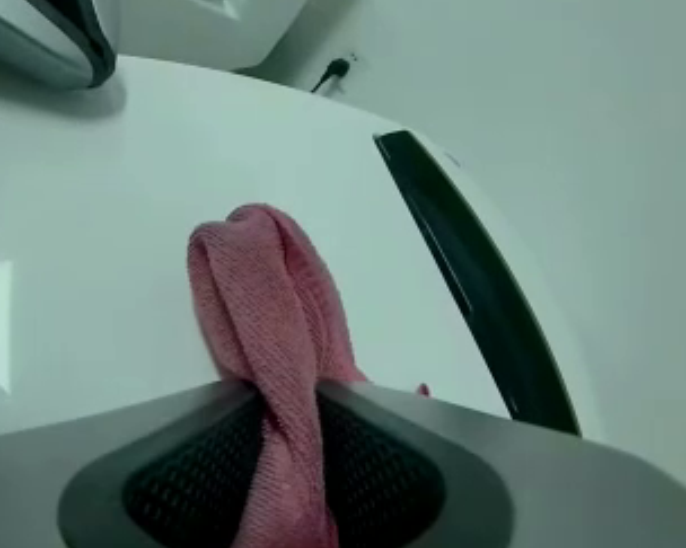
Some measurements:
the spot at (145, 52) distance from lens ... 20.8 inches
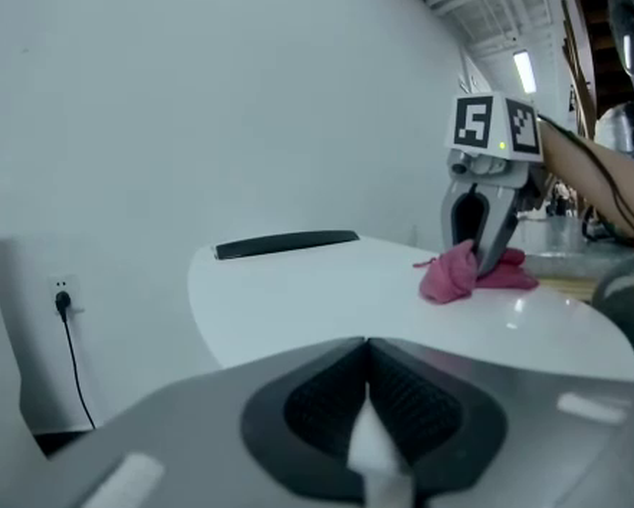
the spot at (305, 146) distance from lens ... 26.9 inches
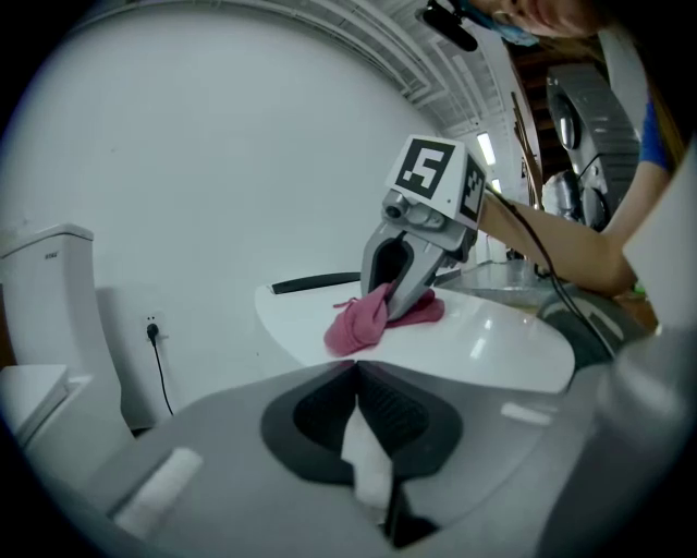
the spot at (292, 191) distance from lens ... 24.2 inches
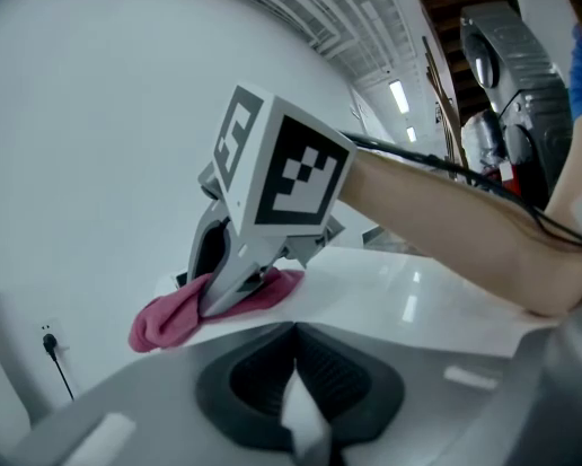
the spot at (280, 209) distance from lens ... 3.3 inches
